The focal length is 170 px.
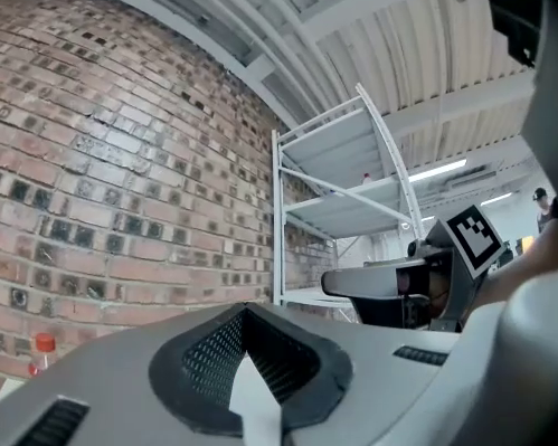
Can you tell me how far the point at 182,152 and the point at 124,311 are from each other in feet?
1.81

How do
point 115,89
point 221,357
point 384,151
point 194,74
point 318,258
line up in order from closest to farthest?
point 221,357 < point 115,89 < point 194,74 < point 384,151 < point 318,258

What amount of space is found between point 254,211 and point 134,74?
802mm

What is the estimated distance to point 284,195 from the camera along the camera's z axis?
110.8 centimetres

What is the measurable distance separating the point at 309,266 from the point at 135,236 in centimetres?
106.9

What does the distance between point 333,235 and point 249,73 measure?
5.193 ft

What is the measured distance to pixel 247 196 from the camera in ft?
2.59

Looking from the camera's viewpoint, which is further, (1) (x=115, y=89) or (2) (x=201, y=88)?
(2) (x=201, y=88)

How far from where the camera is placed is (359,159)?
1159 mm

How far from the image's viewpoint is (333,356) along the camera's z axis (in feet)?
0.16

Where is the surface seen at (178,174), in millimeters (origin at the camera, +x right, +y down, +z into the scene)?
(-343, -167, 502)

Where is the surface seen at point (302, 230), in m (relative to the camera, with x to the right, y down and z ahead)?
(0.166, 0.056, 1.202)

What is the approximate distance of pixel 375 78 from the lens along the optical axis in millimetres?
1451

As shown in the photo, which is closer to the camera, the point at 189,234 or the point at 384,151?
the point at 189,234

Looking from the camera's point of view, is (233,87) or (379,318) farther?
(233,87)

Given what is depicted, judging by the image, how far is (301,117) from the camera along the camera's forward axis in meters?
2.02

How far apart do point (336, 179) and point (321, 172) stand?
0.18 meters

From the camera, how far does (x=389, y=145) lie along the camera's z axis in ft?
2.00

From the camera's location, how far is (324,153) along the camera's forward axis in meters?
1.10

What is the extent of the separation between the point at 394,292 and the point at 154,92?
86.4 centimetres

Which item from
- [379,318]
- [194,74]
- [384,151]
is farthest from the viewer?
[384,151]

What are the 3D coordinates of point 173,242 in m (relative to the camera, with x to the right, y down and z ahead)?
(-0.320, 0.063, 0.456)

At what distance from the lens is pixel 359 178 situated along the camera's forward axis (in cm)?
140.9
